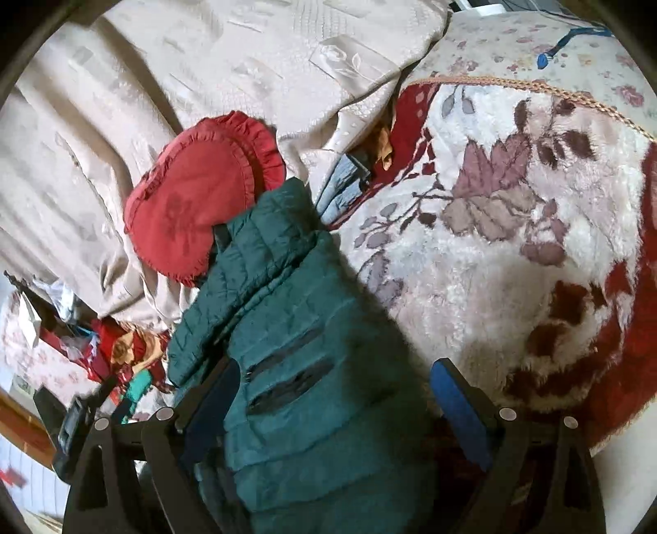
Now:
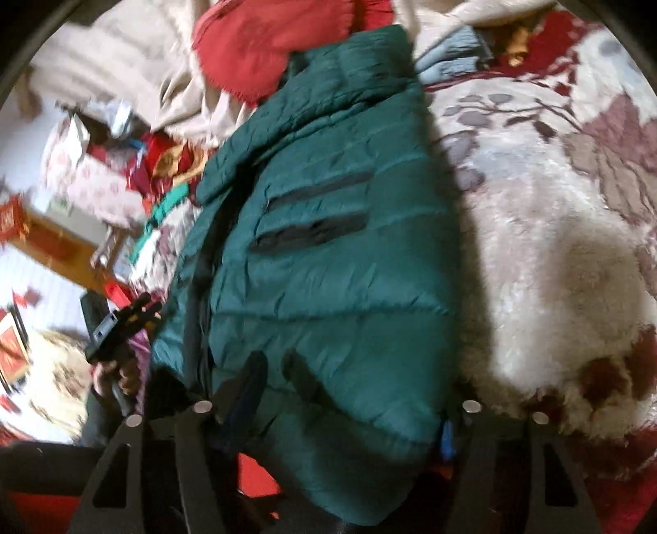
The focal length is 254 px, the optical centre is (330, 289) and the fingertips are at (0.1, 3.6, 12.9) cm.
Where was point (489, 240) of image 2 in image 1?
[423, 319]
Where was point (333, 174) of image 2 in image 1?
[293, 336]
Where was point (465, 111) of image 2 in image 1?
[369, 236]
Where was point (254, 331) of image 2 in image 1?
[281, 469]
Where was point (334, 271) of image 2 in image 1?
[326, 402]
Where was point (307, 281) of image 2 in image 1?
[309, 417]
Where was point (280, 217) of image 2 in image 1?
[264, 381]
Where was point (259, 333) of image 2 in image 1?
[286, 469]
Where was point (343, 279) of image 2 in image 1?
[335, 405]
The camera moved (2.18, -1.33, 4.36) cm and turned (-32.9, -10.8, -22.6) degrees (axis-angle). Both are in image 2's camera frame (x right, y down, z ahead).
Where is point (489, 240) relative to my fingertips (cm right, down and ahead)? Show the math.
In image 1: (423, 319)
Lens distortion: too large to triangulate
Depth by eye ~ 11.1 cm
Right of the camera ~ 8.2 cm
Down from the camera ~ -2.6 cm
From the fingertips = (right, down, depth) - fingertips = (8.2, -2.6, 11.1) - (0.1, 3.6, 12.9) = (8.1, -6.2, -1.8) cm
If I closed now, would that point be between the fingertips? no
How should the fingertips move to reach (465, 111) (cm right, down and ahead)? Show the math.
In image 1: (369, 236)
Lens distortion: too large to triangulate
Depth by eye ~ 15.7 cm
Right of the camera ~ 11.9 cm
Down from the camera ~ -15.7 cm
From the fingertips = (right, down, depth) - fingertips = (11.9, -15.7, 15.7) - (0.1, 3.6, 12.9) = (11.8, -19.3, 2.8) cm
If I closed now, would that point be between the fingertips? no
